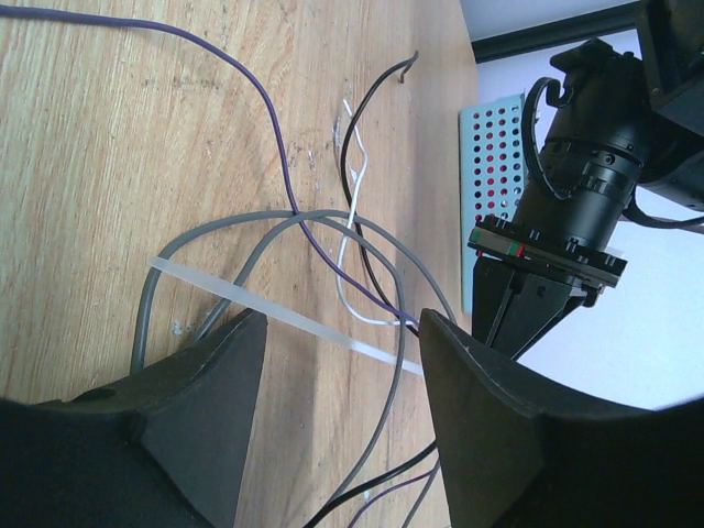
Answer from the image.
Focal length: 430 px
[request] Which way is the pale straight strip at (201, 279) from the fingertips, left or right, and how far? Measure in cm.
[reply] Roughly 4.2 cm left for the pale straight strip at (201, 279).
